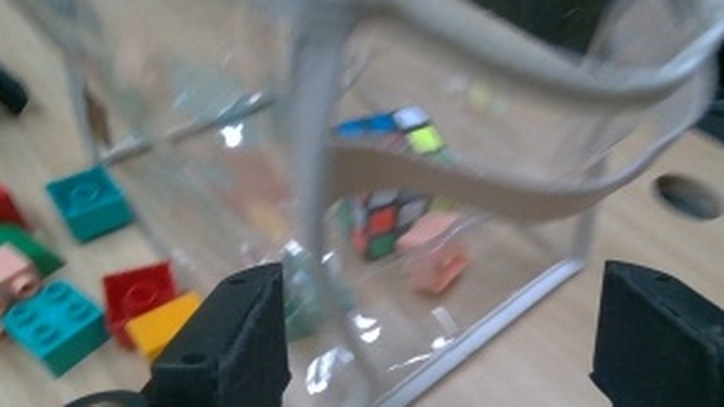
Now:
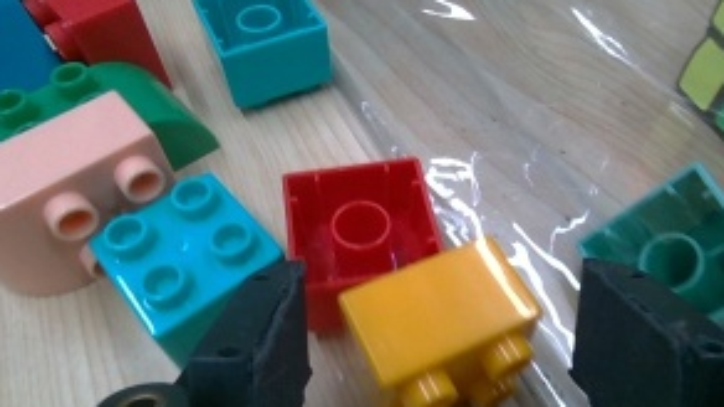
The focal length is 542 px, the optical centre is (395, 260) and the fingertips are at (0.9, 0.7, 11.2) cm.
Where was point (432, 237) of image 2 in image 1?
[174, 295]
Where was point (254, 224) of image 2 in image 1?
[86, 301]
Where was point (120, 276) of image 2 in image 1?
[20, 332]
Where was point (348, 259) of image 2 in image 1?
[134, 311]
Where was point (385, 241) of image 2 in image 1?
[153, 300]
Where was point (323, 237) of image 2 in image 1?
[122, 302]
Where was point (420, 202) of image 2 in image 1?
[169, 280]
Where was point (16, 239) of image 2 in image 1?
out of view
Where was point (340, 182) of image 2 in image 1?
[130, 275]
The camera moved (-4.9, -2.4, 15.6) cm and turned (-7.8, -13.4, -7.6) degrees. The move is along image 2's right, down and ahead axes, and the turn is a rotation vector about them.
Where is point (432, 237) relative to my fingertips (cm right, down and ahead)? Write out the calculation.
In image 1: (174, 295)
Lens distortion: small
With the camera's turn undone = (174, 295) rotated by (7.8, 13.4, 7.6) degrees = (313, 201)
Parallax in x = 313 - 432 = -119 px
Pixels from centre = 313 - 395 = -82 px
Depth = (focal length * move right - pixels from centre * move ahead) / parallax = (542 * (-4.9) - (-82) * 15.6) / (-119) = (-2655.8 - (-1279.2)) / (-119) = -1376.6 / (-119) = 11.6 cm
Right of the camera = (x - centre x) * depth / focal length = (432 - 395) * 11.6 / 542 = 0.8 cm
Down from the camera = (y - centre y) * depth / focal length = (237 - 260) * 11.6 / 542 = -0.5 cm
From the fingertips = (right, down, depth) - fingertips = (0.8, -0.5, 11.6) - (0.9, 0.7, 11.2) = (-0.1, -1.2, 0.4) cm
Between the fingers? maybe
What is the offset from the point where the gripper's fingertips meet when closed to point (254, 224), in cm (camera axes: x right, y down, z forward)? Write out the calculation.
In image 1: (86, 301)
Lens distortion: small, but the parallax is too slight for a reliable depth
Depth by eye: about 11.9 cm
Right of the camera = (x - centre x) * depth / focal length = (254 - 395) * 11.9 / 542 = -3.1 cm
Down from the camera = (y - centre y) * depth / focal length = (224 - 260) * 11.9 / 542 = -0.8 cm
From the fingertips = (right, down, depth) - fingertips = (-3.1, -0.8, 11.9) - (0.9, 0.7, 11.2) = (-4.0, -1.5, 0.7) cm
Between the fingers? maybe
